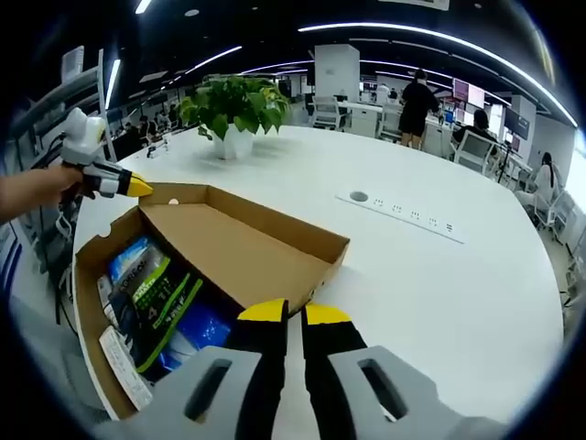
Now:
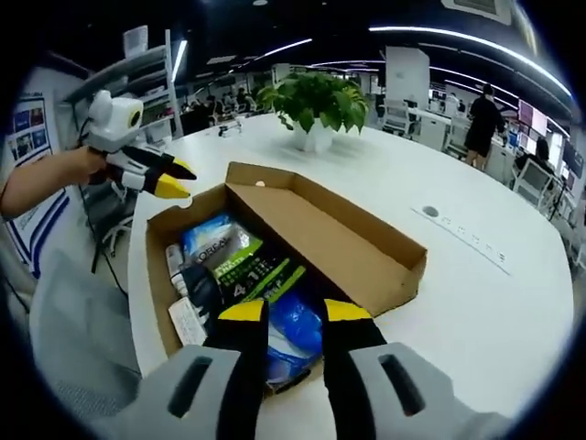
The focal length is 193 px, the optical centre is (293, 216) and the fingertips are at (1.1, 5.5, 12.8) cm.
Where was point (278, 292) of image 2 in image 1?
[181, 310]
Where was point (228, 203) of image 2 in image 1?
[144, 226]
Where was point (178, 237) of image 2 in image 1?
[106, 268]
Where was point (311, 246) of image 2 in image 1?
[214, 258]
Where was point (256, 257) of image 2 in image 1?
[165, 276]
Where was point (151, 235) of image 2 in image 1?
[79, 268]
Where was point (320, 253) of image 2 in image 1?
[223, 264]
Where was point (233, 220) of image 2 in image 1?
[151, 242]
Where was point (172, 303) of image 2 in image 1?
[101, 334]
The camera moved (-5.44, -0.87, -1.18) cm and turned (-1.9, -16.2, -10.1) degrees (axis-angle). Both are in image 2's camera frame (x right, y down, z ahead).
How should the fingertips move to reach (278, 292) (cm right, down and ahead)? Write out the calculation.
Match in image 1: (181, 310)
Lens distortion: too large to triangulate
Estimated depth ≈ 17.1 cm
Right of the camera ≈ -1.4 cm
Down from the camera ≈ 7.1 cm
Offset = (right, down, depth) − fingertips = (-1.4, 7.1, 17.1) − (1.1, 5.5, 12.8) = (-2.5, 1.6, 4.3) cm
Between the fingers? no
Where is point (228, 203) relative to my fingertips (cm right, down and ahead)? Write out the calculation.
Match in image 1: (144, 226)
Lens distortion: too large to triangulate
Estimated depth ≈ 32.7 cm
Right of the camera ≈ -11.5 cm
Down from the camera ≈ -2.3 cm
Offset = (right, down, depth) − fingertips = (-11.5, -2.3, 32.7) − (1.1, 5.5, 12.8) = (-12.6, -7.8, 19.9) cm
Between the fingers? no
